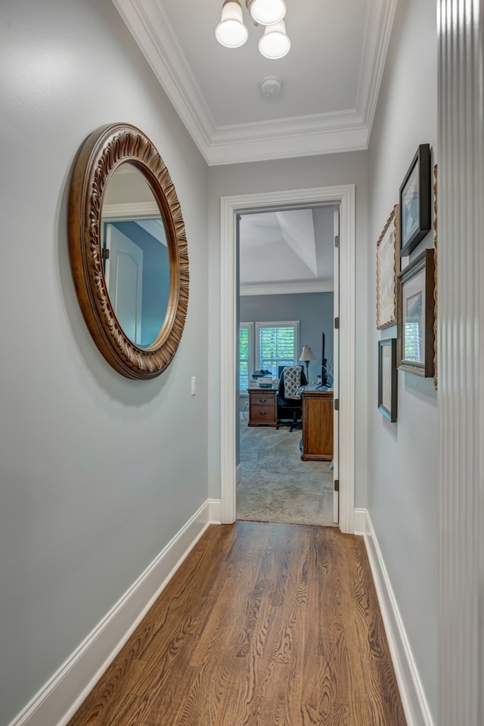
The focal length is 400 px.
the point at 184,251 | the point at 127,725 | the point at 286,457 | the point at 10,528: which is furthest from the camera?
the point at 286,457

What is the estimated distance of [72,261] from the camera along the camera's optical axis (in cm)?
133

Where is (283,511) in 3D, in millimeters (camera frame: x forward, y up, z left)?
(3074, -1147, -324)

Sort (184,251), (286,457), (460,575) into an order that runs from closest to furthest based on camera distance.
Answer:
1. (460,575)
2. (184,251)
3. (286,457)

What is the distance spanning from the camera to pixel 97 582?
1465mm

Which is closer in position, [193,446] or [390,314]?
[390,314]

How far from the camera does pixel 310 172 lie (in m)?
2.72

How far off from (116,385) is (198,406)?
1.08 metres

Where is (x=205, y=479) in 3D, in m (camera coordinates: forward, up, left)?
(2.81, -0.82, 0.26)

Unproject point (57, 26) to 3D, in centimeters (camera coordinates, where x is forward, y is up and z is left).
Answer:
(125, 105, 58)

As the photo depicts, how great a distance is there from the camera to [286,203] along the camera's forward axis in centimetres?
278

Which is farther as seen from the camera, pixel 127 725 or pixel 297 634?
pixel 297 634

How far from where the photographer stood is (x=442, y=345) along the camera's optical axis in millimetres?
814

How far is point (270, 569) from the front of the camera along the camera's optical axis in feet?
7.33

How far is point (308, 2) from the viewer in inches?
70.2

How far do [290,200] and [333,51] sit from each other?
85cm

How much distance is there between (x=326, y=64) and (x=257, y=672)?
288cm

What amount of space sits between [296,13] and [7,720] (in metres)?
2.81

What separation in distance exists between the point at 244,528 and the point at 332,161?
8.49 feet

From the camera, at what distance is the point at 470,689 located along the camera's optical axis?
2.19ft

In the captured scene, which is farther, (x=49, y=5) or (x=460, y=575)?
(x=49, y=5)

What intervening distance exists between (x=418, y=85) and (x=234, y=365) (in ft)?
6.49

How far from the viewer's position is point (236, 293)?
121 inches
